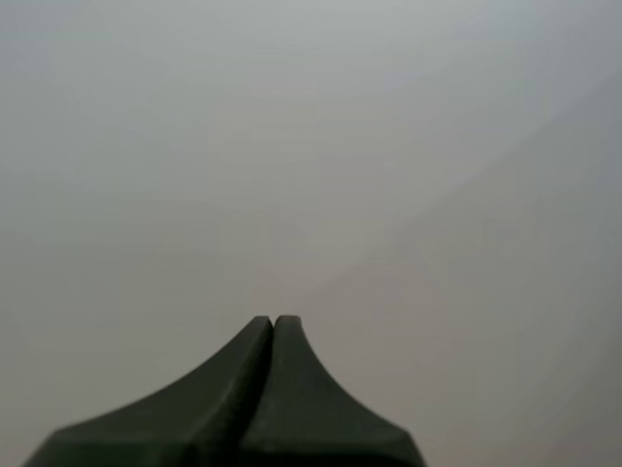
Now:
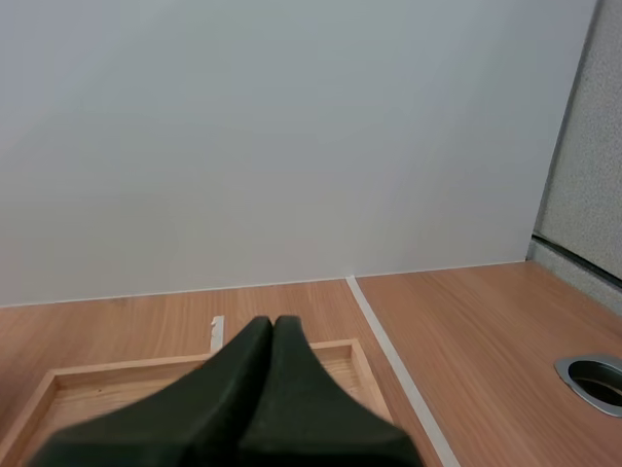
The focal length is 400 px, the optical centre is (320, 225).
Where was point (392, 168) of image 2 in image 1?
[488, 446]
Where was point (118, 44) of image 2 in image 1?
[217, 344]
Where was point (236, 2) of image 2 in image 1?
[331, 308]
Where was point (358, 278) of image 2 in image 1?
out of view
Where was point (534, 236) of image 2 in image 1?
out of view
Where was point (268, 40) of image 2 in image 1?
[361, 338]
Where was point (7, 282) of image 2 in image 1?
out of view
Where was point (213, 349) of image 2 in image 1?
out of view
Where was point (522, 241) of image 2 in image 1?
out of view
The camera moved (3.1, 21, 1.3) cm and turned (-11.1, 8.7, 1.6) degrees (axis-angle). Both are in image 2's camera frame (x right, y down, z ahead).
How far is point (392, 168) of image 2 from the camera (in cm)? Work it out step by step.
In image 1: (488, 446)
Lens distortion: small
With the camera's turn undone = (488, 446) rotated by (11.1, -8.7, -1.6) degrees = (415, 342)
Parallax in y = 342 - 168 = 174 px
Pixels from centre = 342 - 225 = 117 px
Depth = (focal length * move down - pixels from centre * move ahead) / parallax = (400 * 21 - 117 * 1.3) / 174 = (8400 - 152.1) / 174 = 8247.9 / 174 = 47.4 cm
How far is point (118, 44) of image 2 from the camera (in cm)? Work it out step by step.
In image 1: (217, 344)
Lens distortion: small
With the camera's turn undone = (217, 344) rotated by (11.1, -8.7, -1.6) degrees = (157, 271)
Parallax in y = 271 - 44 = 227 px
Pixels from centre = 271 - 225 = 46 px
Depth = (focal length * move down - pixels from centre * move ahead) / parallax = (400 * 21 - 46 * 1.3) / 227 = (8400 - 59.8) / 227 = 8340.2 / 227 = 36.7 cm
